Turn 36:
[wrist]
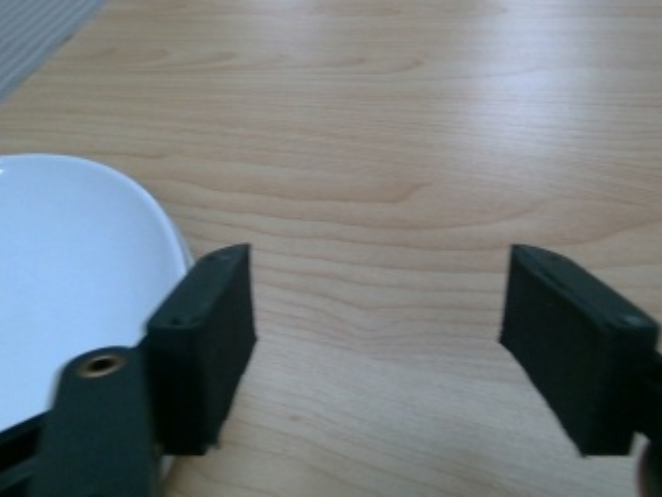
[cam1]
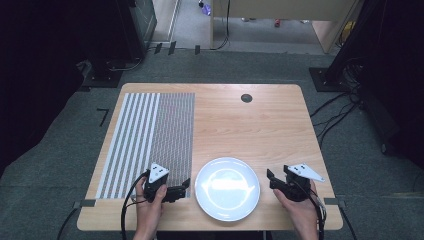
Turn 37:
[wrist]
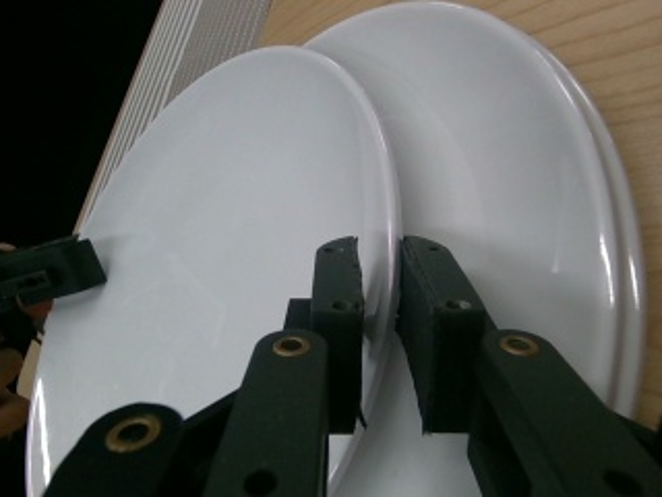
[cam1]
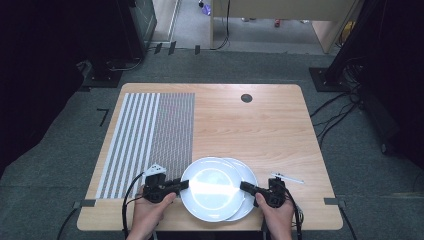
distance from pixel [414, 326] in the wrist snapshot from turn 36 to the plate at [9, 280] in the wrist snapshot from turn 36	16.6 centimetres
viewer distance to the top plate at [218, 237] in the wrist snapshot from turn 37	19.7 centimetres
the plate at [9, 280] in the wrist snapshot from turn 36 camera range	18.8 centimetres
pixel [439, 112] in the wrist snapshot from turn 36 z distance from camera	22.8 centimetres
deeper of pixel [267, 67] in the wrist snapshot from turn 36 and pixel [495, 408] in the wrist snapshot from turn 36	pixel [267, 67] in the wrist snapshot from turn 36
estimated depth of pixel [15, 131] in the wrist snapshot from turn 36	26.8 centimetres
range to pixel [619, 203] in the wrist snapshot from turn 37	8.7 centimetres
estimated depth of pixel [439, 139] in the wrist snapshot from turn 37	11.0 centimetres
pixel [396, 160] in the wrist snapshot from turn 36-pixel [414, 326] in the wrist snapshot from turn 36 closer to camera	pixel [414, 326] in the wrist snapshot from turn 36
